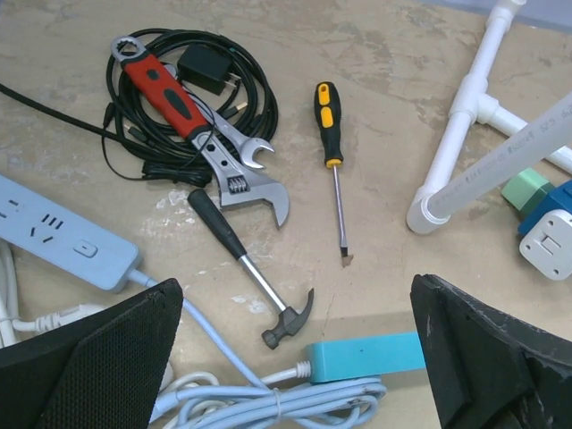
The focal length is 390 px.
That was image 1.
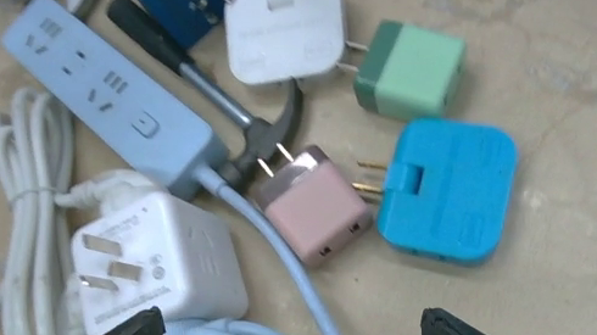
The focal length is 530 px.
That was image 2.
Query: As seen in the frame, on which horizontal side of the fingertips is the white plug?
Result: Left
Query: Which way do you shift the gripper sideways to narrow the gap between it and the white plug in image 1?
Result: Right
